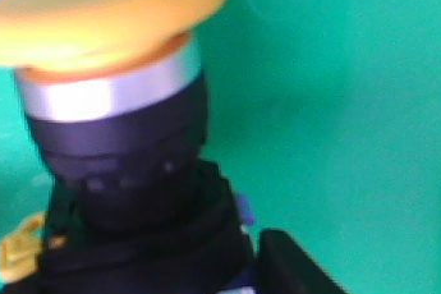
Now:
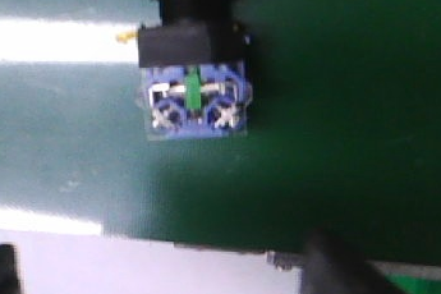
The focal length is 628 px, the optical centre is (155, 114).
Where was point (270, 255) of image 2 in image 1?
out of view
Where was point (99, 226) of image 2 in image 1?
out of view
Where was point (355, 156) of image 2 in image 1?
out of view
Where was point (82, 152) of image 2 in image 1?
out of view
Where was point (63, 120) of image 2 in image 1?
out of view
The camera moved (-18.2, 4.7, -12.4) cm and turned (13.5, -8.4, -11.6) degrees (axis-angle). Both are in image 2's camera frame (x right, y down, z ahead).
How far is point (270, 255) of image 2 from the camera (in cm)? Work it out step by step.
Same point in image 1: out of view, so can't triangulate
Estimated depth ≈ 22.2 cm
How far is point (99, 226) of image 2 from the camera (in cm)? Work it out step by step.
Same point in image 1: out of view, so can't triangulate
Estimated depth ≈ 22.9 cm
